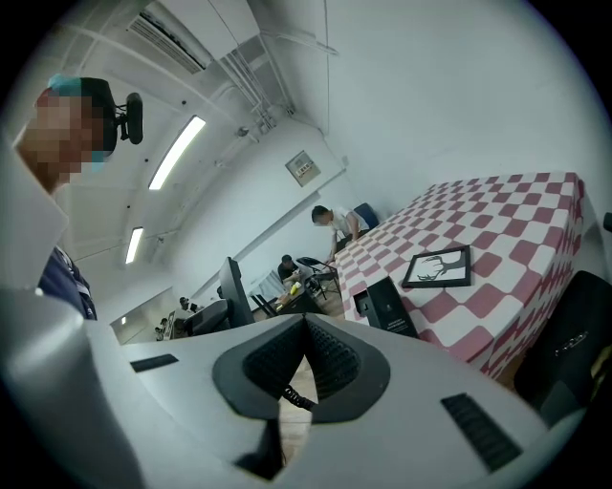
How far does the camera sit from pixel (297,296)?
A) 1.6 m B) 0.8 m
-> A) 1.6 m
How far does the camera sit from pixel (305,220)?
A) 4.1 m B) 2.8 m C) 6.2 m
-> B) 2.8 m
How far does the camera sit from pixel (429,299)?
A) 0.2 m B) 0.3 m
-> B) 0.3 m
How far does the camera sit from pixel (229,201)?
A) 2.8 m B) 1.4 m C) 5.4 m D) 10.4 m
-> A) 2.8 m
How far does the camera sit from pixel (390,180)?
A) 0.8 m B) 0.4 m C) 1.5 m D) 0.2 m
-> C) 1.5 m
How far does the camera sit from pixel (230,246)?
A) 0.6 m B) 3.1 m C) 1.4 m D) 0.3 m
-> B) 3.1 m
